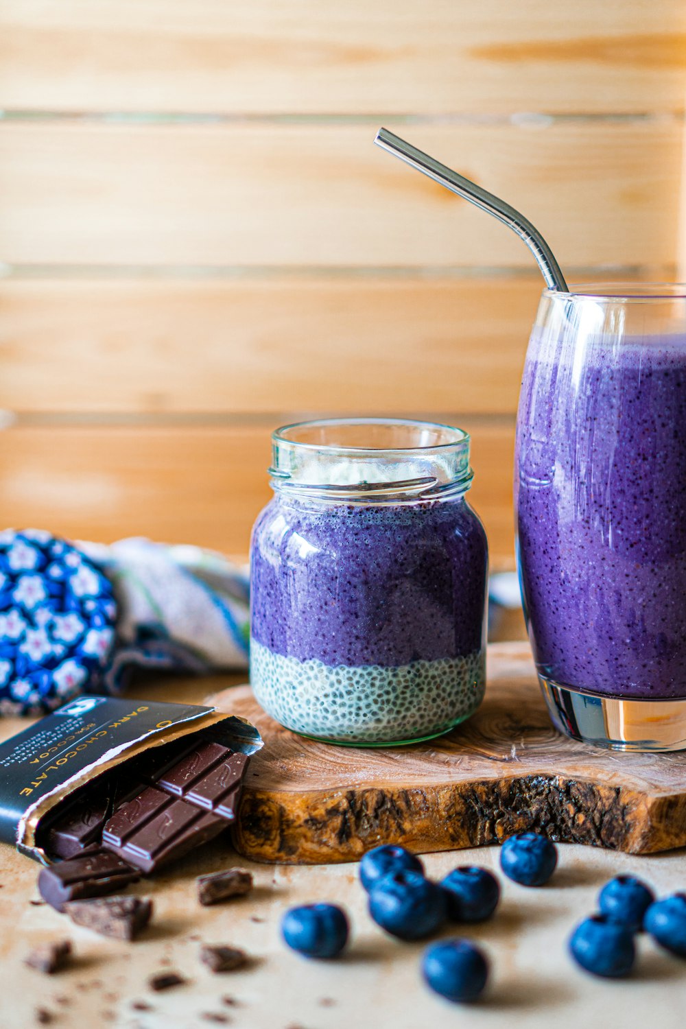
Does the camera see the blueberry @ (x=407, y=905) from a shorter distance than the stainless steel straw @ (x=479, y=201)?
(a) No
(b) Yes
b
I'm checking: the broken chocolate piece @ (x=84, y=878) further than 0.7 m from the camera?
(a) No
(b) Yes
a
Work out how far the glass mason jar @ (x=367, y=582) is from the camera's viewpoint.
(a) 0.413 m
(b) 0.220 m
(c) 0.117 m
a
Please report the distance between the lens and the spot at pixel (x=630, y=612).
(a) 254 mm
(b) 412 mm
b
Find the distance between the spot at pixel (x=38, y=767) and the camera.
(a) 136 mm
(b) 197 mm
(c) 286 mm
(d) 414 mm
d
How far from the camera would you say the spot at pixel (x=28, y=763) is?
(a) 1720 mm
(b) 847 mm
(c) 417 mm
c
